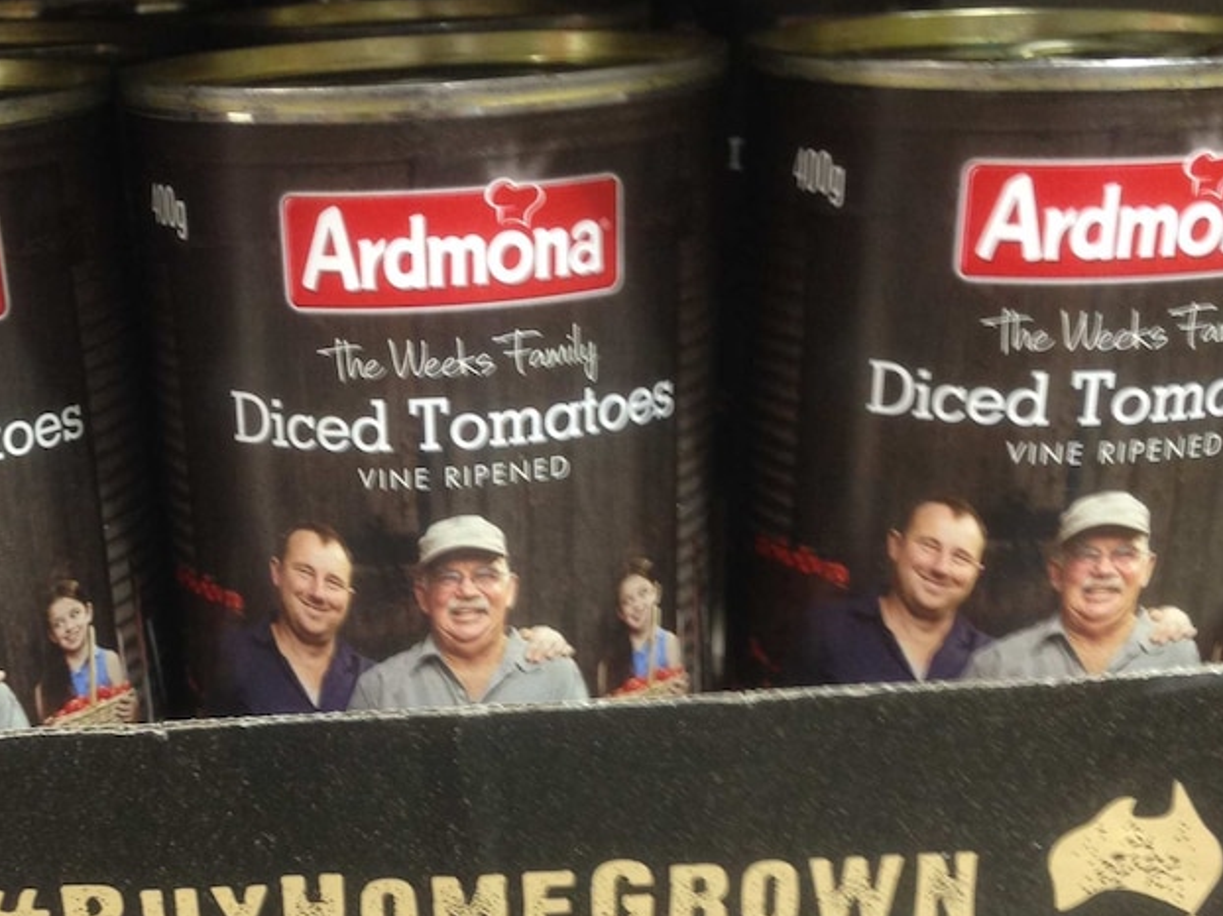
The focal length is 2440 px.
Along whichever side is longest, how long is the can lid seen at (421, 77)?
A. 76 millimetres
B. 133 millimetres
C. 44 millimetres
D. 25 millimetres
=> A.
Judging by the image, how wide do you think the can of diced tomatoes seen at (431, 337) is?
A. 37 millimetres
B. 76 millimetres
=> B.
Camera-to-can lid seen at (421, 77) range?
A. 147 millimetres
B. 482 millimetres
C. 218 millimetres
D. 324 millimetres
=> D.
Quick check: how far is the can of diced tomatoes seen at (431, 337) from the can lid seen at (421, 77)?
A. 89 millimetres
B. 44 millimetres
C. 360 millimetres
D. 179 millimetres
=> B.
